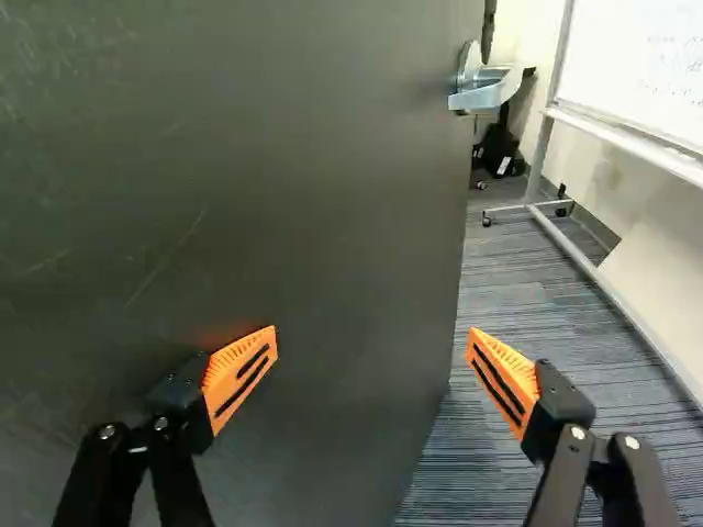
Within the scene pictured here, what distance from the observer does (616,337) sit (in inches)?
41.73

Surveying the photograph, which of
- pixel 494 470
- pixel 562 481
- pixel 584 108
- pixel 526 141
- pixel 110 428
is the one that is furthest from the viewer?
pixel 526 141

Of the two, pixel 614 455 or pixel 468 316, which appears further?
pixel 468 316

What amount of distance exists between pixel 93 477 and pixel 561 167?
7.897 feet

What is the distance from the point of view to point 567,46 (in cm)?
118.2

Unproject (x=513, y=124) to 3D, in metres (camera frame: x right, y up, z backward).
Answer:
(1.406, 1.387, -2.392)

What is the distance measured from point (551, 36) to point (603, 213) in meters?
1.302

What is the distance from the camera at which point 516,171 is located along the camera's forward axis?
90.86 inches

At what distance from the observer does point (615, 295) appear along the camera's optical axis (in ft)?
3.631

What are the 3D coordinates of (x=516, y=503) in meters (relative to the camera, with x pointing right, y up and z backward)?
(0.453, -0.666, -0.740)

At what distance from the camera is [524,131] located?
2224mm

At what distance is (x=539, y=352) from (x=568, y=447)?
120.4 centimetres

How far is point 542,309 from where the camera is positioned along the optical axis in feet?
4.011

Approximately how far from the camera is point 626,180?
128.2cm

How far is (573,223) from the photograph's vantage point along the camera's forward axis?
1.665 meters

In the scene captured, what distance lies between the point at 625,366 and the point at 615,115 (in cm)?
95.0

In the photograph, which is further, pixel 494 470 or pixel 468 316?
pixel 468 316
